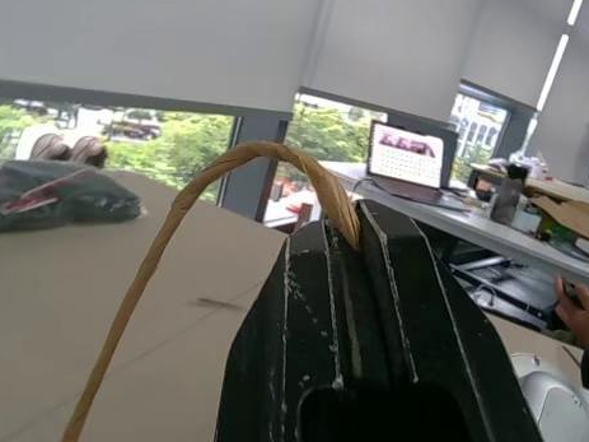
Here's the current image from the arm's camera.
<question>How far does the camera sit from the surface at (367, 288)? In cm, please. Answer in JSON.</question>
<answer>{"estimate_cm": 7.0}</answer>
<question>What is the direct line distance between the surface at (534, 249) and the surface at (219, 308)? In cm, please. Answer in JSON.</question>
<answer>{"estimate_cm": 107.6}</answer>
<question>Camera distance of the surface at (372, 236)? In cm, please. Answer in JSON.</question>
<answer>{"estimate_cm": 7.7}</answer>
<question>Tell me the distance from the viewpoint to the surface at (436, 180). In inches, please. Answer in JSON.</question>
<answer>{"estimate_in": 68.5}</answer>
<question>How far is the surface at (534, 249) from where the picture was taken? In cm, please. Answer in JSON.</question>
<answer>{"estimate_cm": 130.2}</answer>
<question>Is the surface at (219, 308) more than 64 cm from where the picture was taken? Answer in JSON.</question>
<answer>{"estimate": false}</answer>
